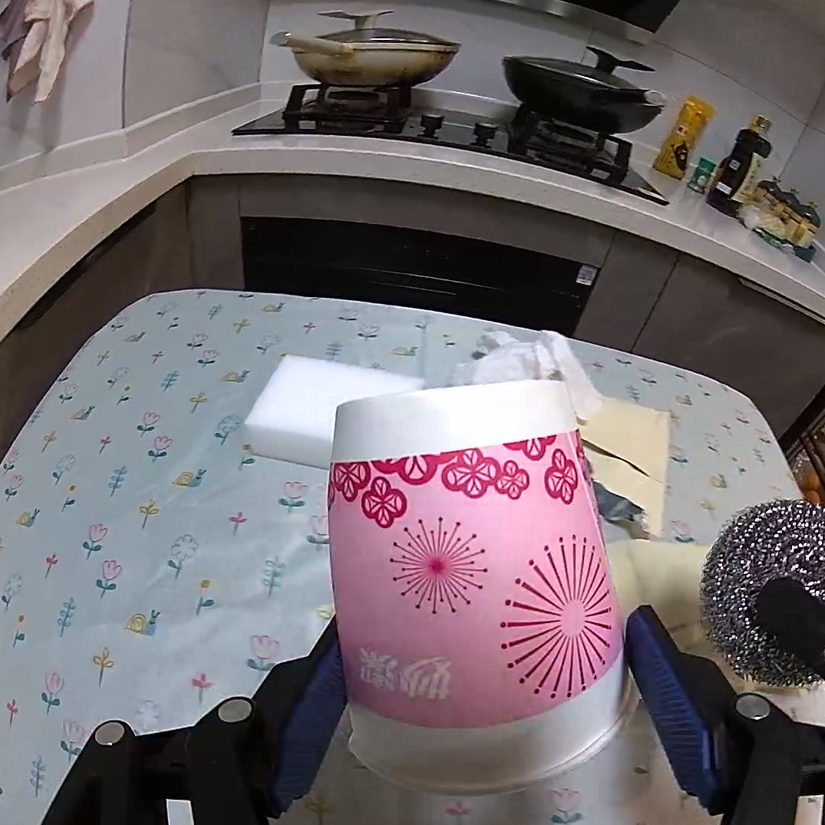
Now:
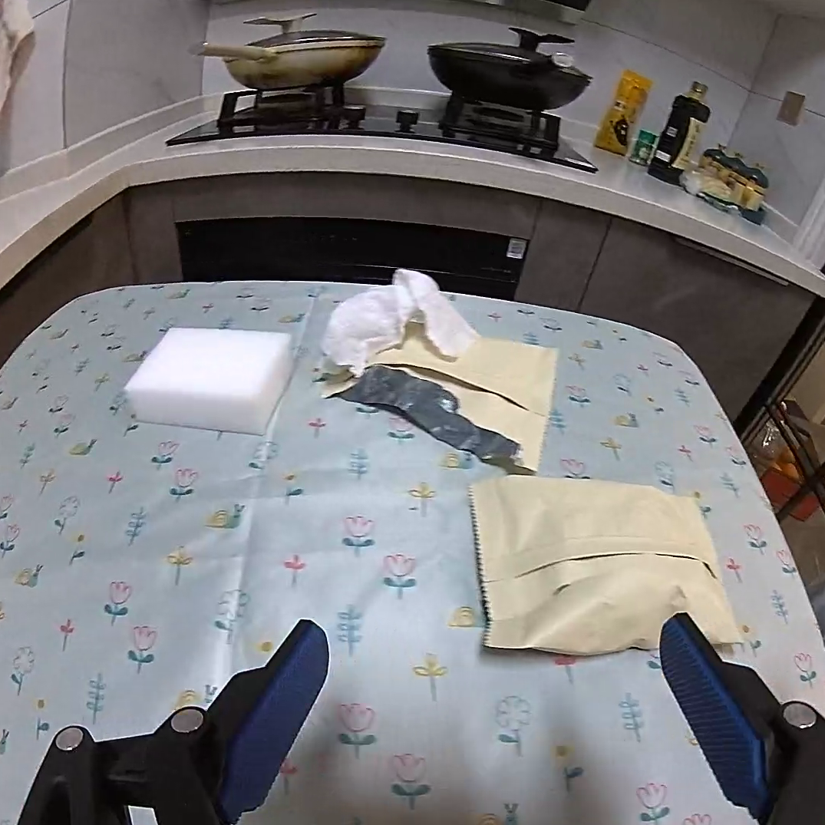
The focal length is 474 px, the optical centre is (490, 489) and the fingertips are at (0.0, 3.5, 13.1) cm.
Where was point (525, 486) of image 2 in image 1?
[652, 552]
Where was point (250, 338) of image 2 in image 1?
[381, 377]
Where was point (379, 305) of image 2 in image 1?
[521, 363]
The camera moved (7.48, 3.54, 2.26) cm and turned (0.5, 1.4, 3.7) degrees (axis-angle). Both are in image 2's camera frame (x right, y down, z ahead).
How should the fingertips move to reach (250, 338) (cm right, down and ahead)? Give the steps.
In image 1: (381, 377)
Lens distortion: too large to triangulate
Depth ≈ 26.9 cm
Right of the camera ≈ -15.6 cm
Down from the camera ≈ -9.9 cm
Offset = (right, down, depth) − fingertips = (-15.6, -9.9, 26.9) − (0.0, 3.5, 13.1) = (-15.6, -13.4, 13.8) cm
Between the fingers? no
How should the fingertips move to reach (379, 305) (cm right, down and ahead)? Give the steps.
In image 1: (521, 363)
Lens distortion: too large to triangulate
Depth ≈ 27.0 cm
Right of the camera ≈ -6.8 cm
Down from the camera ≈ -11.3 cm
Offset = (right, down, depth) − fingertips = (-6.8, -11.3, 27.0) − (0.0, 3.5, 13.1) = (-6.8, -14.8, 13.9) cm
Between the fingers? no
